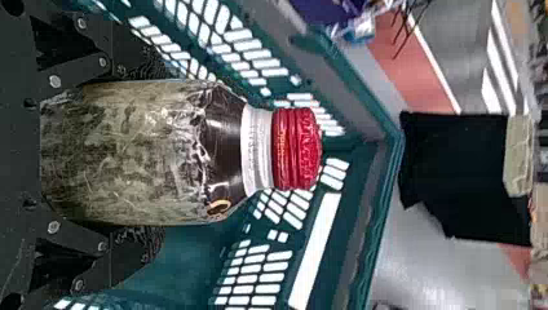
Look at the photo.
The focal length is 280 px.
Q1. Which of the two, the slotted crate walls at (380, 187) or point (222, 279), is further from the camera?
A1. point (222, 279)

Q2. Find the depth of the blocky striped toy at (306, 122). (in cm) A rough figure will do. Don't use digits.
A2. not in the image

Q3. Point (354, 167) — depth? (in cm) A rough figure will do. Don't use digits.
A3. thirty-five centimetres

Q4. how far away is point (362, 221) from the camera in this shot
(in cm) A rough figure will do. Don't use digits.
A4. thirty centimetres

